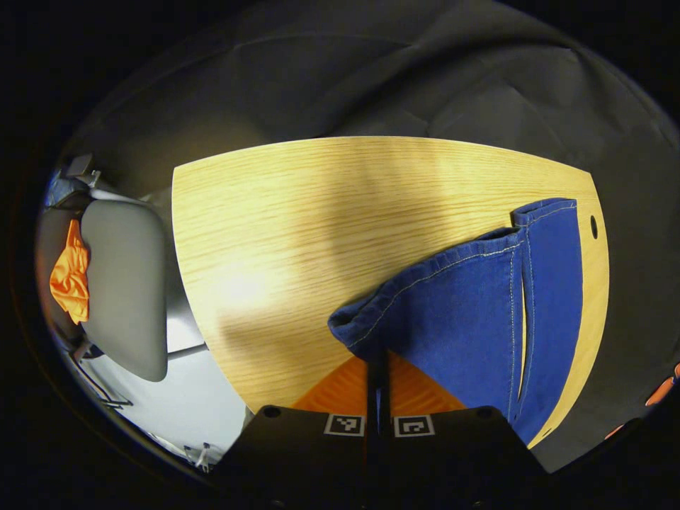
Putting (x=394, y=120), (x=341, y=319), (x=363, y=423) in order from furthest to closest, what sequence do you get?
(x=394, y=120), (x=341, y=319), (x=363, y=423)

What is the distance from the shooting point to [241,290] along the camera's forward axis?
0.135m

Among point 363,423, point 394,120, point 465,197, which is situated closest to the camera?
point 363,423

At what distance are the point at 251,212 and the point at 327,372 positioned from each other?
132 mm

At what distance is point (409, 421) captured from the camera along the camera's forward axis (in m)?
0.057

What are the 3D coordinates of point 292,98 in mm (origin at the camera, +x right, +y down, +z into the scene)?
(-146, -455, 445)

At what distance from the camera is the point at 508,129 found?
0.431 metres

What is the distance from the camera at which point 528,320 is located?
175mm

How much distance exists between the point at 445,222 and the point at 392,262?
0.199 ft

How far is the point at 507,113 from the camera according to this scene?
15.34 inches

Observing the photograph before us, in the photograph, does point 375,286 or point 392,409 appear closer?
point 392,409

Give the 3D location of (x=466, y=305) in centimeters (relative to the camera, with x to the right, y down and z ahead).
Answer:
(10.1, 4.7, 15.8)

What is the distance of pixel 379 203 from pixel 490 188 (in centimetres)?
12.6

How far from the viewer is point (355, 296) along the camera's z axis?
0.486 feet

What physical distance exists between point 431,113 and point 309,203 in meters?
0.742

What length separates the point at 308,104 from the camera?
1.659 ft

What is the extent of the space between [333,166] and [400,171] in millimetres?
52

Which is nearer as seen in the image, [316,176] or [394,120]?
[316,176]

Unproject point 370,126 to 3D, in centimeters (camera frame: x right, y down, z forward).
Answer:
(9.4, -56.8, 74.4)

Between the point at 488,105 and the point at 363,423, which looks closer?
the point at 363,423

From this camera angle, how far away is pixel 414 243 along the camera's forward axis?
15.9 centimetres

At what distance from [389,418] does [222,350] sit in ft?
0.390

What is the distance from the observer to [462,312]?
0.157 metres
